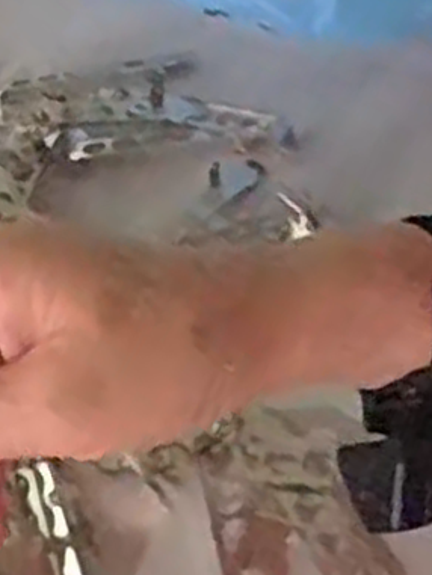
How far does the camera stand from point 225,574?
0.43m

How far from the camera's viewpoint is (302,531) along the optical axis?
0.43 m

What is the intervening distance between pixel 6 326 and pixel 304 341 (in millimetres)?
86

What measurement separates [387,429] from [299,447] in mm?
82

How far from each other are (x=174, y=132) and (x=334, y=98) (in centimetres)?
10.3

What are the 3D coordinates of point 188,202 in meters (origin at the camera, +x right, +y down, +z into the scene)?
(-0.014, -0.044, 0.544)

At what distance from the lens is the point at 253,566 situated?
42.6cm

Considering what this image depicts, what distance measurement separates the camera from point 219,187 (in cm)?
54.3

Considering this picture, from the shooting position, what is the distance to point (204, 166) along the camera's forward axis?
0.55m

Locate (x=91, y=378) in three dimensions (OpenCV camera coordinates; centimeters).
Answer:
(-3.4, 2.4, 29.3)

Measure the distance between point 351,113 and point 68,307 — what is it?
0.36 meters

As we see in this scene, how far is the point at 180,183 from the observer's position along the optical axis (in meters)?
0.55

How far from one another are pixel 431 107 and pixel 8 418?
0.38m

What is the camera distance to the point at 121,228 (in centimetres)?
53.7

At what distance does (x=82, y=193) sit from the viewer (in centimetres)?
54.9

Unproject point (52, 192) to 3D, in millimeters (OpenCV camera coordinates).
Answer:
(-85, -50, 548)

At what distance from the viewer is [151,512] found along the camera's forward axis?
0.44 m
